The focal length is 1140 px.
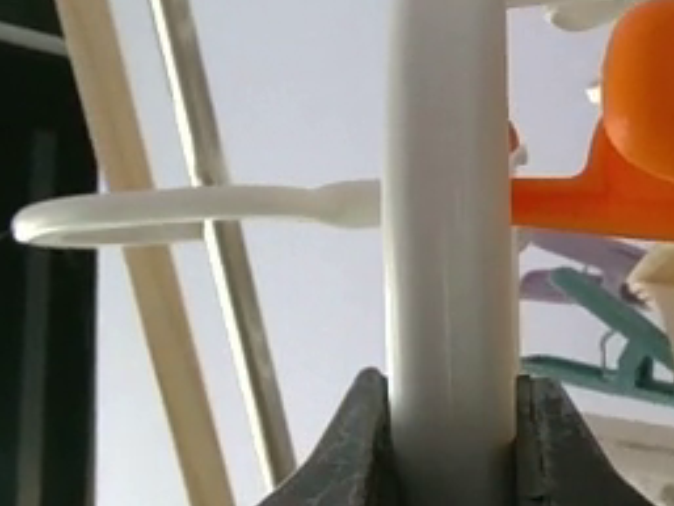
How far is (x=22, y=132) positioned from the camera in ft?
6.911

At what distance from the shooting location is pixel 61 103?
212.4 centimetres

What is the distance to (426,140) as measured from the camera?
113mm

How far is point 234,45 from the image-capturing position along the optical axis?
2.260ft

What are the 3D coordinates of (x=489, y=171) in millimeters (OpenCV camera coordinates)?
(15, -8, 113)

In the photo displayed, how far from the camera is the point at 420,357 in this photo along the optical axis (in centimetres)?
11.3

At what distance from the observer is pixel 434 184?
0.368 ft

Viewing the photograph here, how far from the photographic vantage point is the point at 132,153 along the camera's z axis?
1.067ft

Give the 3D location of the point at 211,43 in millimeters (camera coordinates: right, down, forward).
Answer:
(-73, -127, 701)

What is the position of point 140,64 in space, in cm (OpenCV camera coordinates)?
(-12.0, -11.9, 73.9)

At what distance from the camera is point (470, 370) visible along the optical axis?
0.112 metres

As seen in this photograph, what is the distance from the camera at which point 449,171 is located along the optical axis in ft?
0.368

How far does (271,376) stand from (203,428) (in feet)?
0.107
